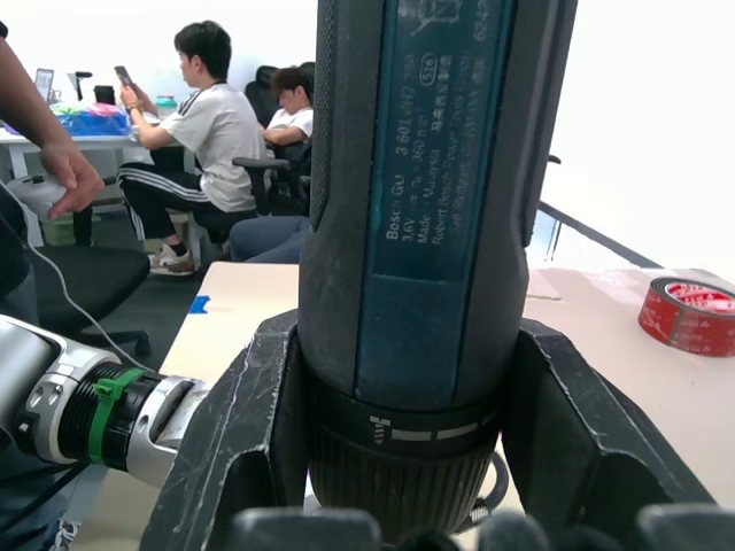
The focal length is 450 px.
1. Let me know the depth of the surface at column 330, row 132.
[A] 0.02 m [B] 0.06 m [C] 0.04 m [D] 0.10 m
B
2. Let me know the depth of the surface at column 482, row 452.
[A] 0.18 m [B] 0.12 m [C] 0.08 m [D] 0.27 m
C
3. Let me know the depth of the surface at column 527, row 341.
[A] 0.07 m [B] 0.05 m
A
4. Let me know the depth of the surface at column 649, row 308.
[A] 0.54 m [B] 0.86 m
A
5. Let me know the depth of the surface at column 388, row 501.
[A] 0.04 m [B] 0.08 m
B
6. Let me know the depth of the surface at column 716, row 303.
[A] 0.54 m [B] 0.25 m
A
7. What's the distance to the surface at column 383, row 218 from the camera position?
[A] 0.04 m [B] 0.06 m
B
